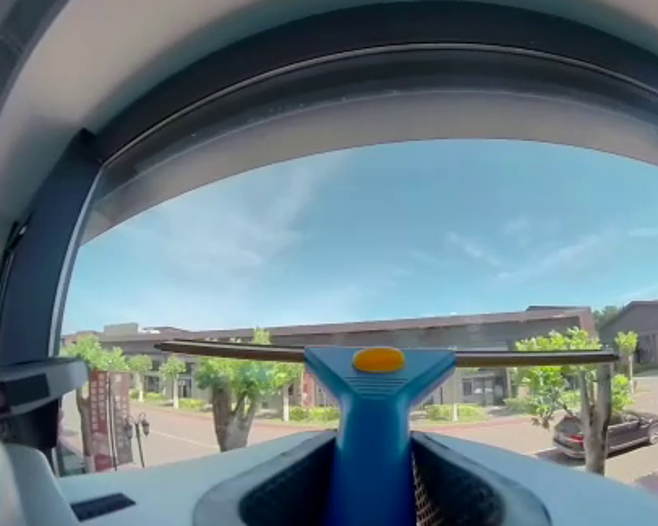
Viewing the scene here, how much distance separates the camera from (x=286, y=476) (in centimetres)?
5.7

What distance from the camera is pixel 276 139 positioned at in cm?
64.4

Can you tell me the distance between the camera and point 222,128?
61.6 centimetres

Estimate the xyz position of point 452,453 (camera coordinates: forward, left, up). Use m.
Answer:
(0.060, -0.041, -0.064)

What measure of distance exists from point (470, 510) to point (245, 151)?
2.596 ft

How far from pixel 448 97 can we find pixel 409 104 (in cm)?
9.0

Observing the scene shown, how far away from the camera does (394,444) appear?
7.4cm

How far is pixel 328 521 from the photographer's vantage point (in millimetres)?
57

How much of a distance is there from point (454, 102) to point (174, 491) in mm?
704

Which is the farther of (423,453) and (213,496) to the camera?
(423,453)

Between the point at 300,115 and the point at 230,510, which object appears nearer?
the point at 230,510

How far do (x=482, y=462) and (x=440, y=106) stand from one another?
66.4cm

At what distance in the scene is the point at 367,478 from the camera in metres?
0.07

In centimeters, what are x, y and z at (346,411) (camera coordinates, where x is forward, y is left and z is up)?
(8.7, -0.5, -5.9)

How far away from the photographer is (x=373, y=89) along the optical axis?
0.51 meters

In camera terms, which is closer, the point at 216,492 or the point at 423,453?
the point at 216,492

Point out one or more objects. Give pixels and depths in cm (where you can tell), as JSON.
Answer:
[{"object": "blue handle", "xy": [368, 512], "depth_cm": 5.5}, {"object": "blade", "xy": [512, 360]}]

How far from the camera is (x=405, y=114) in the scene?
0.54 meters
